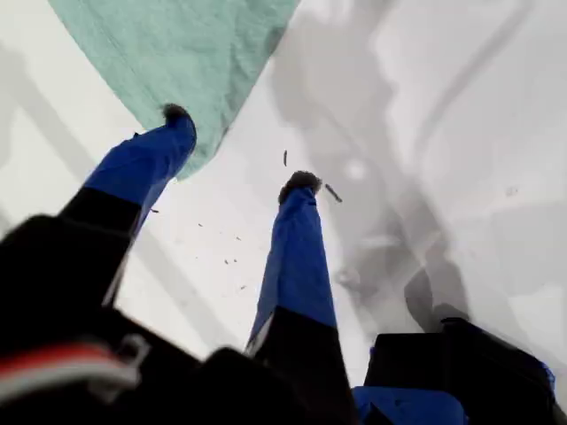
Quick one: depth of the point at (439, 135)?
23.0 cm
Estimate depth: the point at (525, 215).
22.1 cm
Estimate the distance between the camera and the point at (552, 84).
19.4 cm
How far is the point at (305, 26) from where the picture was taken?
25.0 cm
